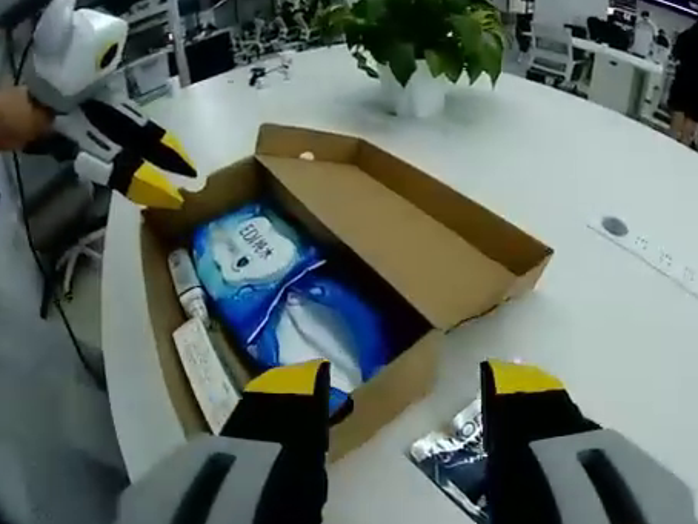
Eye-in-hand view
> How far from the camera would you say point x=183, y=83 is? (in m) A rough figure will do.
Approximately 1.63 meters
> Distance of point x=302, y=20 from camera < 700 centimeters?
Yes
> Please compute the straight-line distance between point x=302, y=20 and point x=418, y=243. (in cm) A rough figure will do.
Approximately 665 centimeters
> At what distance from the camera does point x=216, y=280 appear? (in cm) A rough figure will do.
Approximately 30 centimeters
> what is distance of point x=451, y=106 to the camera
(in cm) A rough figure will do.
Approximately 63 centimeters
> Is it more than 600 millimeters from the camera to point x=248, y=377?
No
